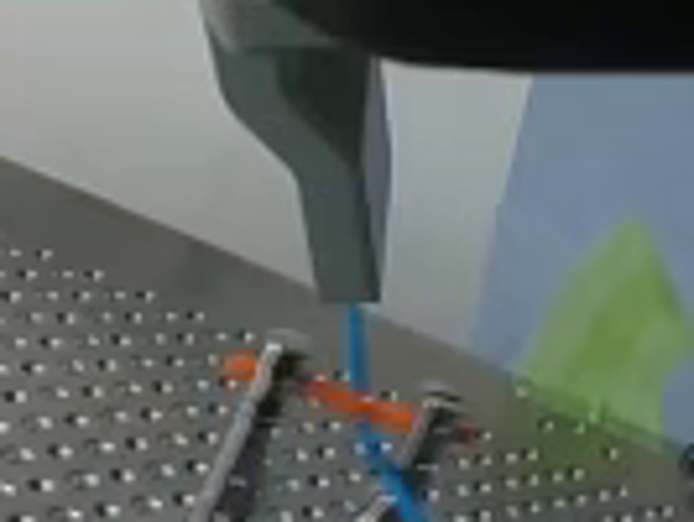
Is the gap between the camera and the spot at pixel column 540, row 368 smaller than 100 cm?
yes
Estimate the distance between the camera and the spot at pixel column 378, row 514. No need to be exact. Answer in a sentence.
Along the camera's viewing axis, the spot at pixel column 378, row 514 is 25 cm out.
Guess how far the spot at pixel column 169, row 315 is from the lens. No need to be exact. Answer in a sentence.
The spot at pixel column 169, row 315 lies at roughly 60 cm from the camera.
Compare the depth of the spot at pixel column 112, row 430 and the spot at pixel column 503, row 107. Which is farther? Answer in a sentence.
Between the spot at pixel column 112, row 430 and the spot at pixel column 503, row 107, the more distant from the lens is the spot at pixel column 503, row 107.
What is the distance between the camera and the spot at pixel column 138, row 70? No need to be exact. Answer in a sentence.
Seen from the camera, the spot at pixel column 138, row 70 lies at a depth of 111 cm.
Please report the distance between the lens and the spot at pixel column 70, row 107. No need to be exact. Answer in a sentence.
Measured from the camera, the spot at pixel column 70, row 107 is 112 cm away.
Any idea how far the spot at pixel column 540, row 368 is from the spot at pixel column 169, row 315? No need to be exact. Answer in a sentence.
Measured point to point, the spot at pixel column 540, row 368 and the spot at pixel column 169, row 315 are 18 cm apart.
